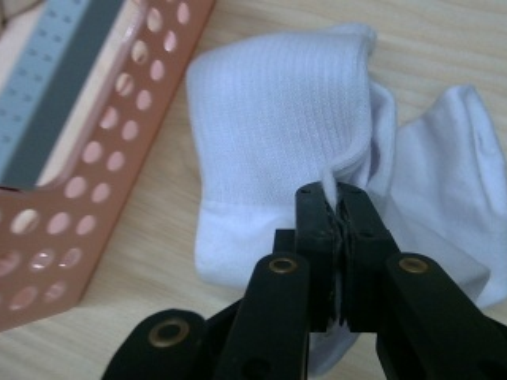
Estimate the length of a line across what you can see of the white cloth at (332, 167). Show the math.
Real size ≈ 12.4 cm
Edges: (202, 174), (501, 160)
Apparent size = √((501 - 202)² + (174 - 160)²) = 299 px
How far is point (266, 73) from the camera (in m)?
0.141
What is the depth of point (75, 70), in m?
0.097
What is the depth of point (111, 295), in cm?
16.4
